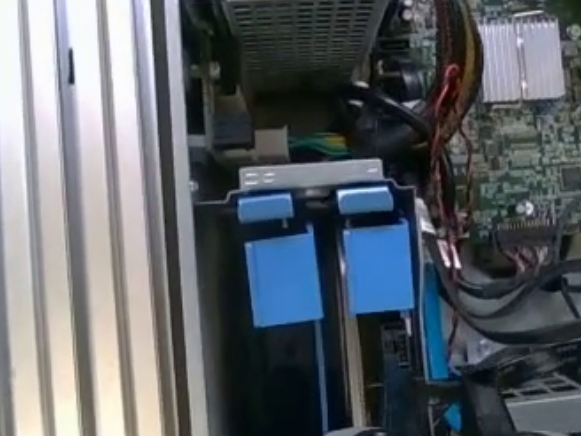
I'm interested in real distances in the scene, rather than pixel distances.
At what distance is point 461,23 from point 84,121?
0.201m

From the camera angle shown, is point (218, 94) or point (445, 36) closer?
point (218, 94)

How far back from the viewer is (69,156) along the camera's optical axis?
0.374 m

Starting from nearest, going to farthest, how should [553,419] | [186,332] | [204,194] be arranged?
[186,332] → [204,194] → [553,419]

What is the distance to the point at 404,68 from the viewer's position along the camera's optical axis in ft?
1.058

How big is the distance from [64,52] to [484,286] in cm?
24.7

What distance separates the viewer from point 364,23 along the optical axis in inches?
9.36

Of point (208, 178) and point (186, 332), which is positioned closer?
point (186, 332)

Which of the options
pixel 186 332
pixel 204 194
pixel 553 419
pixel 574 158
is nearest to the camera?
pixel 186 332

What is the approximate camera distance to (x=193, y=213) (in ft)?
0.710

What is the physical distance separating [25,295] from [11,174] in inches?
2.40

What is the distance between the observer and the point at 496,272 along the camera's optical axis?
1.159 feet

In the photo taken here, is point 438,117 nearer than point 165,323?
Yes

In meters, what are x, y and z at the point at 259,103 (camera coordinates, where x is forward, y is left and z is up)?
(0.347, 0.015, 0.056)

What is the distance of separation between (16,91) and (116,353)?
14.3cm

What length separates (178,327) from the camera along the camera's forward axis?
20.6 cm

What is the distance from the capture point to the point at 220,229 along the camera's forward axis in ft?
0.728

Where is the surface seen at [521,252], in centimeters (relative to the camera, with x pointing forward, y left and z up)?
(34.5, -11.7, -1.8)

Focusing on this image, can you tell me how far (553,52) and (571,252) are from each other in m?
0.106

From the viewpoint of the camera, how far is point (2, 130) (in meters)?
0.373

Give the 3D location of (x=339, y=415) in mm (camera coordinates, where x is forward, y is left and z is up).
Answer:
(234, -17, -65)

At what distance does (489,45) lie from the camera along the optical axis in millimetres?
345

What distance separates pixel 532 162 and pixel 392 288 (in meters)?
0.172
